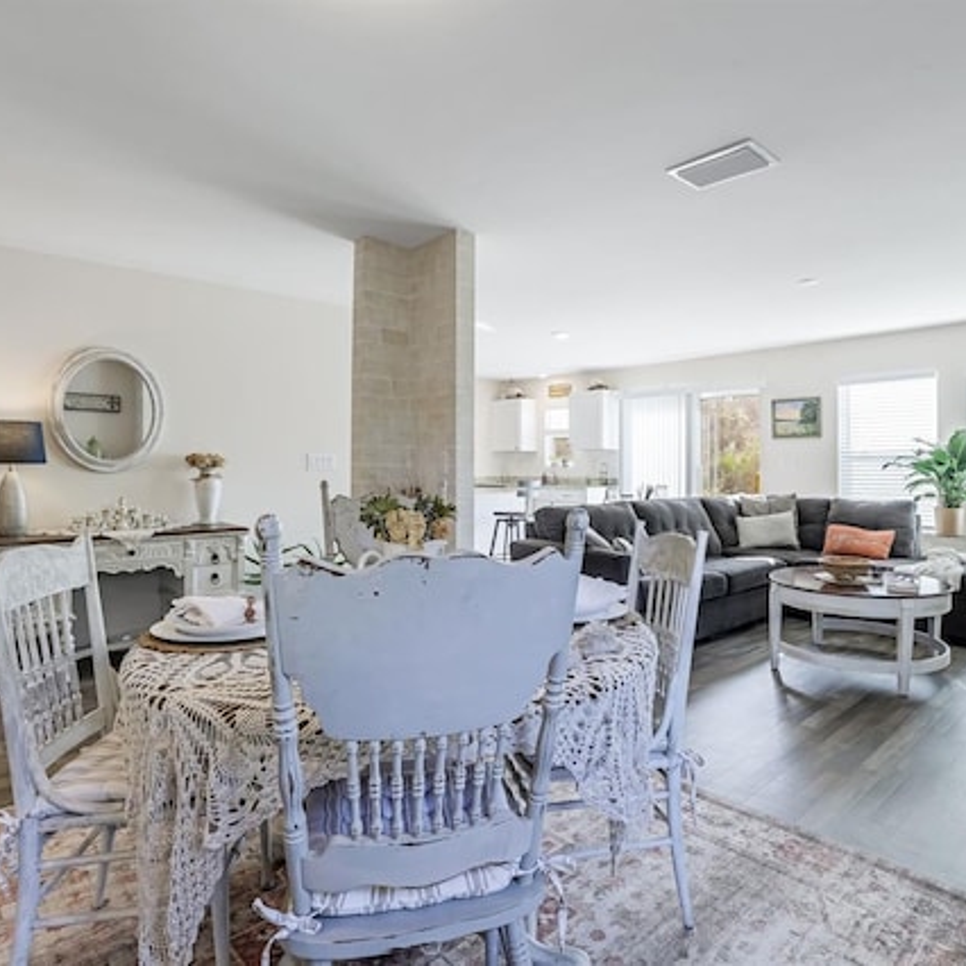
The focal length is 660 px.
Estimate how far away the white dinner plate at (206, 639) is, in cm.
151.5
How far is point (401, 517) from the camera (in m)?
2.473
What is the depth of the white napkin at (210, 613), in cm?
163.0
